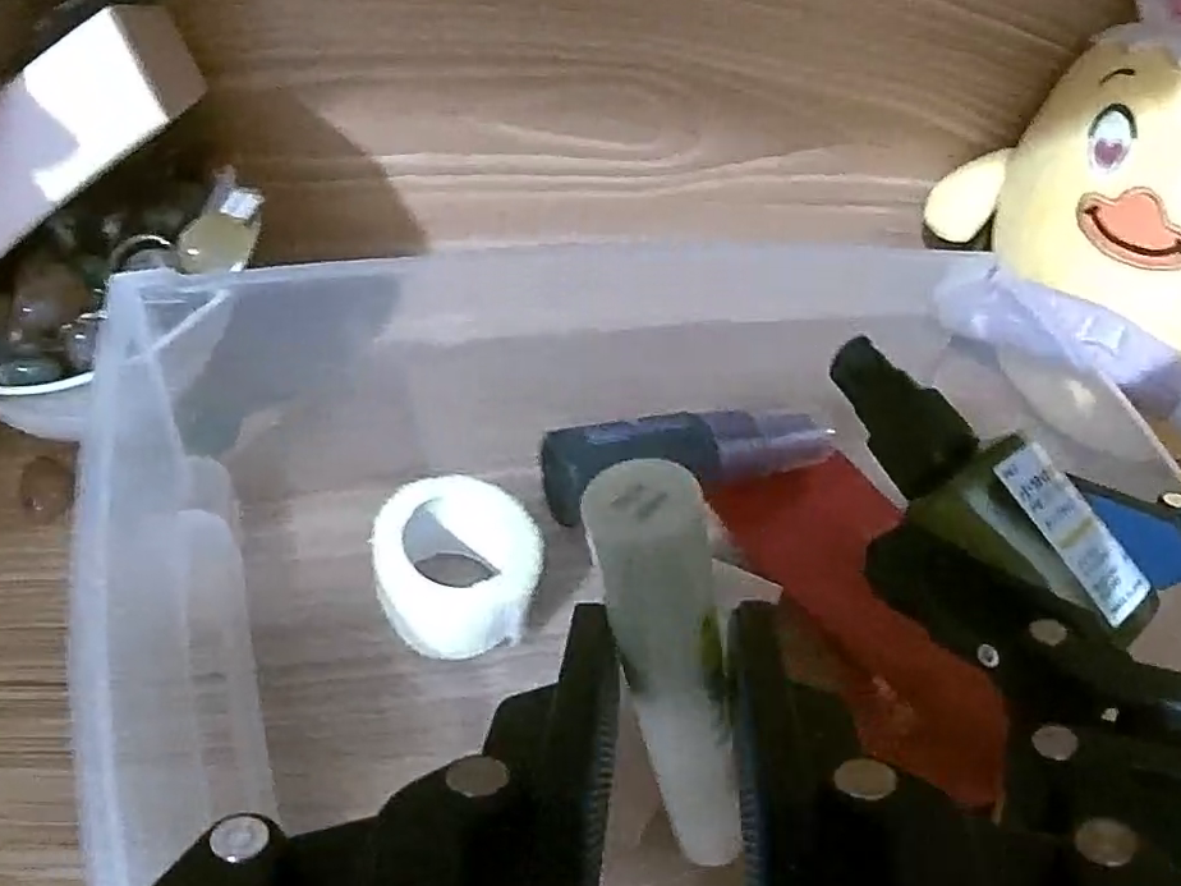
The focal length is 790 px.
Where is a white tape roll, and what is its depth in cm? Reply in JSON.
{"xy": [472, 518], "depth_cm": 18.0}
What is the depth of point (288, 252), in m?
0.25
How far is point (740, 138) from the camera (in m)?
0.29
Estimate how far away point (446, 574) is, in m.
0.18
